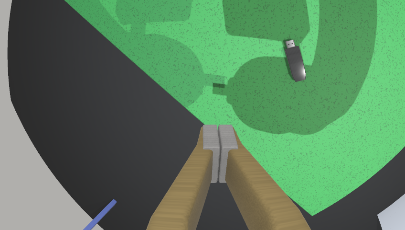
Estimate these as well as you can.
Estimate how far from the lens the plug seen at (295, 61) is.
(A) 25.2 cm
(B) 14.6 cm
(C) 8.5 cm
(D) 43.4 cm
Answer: (B)
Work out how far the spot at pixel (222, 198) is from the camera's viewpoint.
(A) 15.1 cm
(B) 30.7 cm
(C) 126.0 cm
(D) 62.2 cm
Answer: (C)
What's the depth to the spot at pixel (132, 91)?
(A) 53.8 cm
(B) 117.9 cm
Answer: (B)
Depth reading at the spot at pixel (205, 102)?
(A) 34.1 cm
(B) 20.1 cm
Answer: (B)
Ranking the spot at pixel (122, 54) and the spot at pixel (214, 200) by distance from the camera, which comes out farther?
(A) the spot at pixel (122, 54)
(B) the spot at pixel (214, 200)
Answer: (B)
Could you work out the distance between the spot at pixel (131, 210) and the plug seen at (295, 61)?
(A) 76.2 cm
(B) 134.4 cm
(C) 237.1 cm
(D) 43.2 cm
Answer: (C)
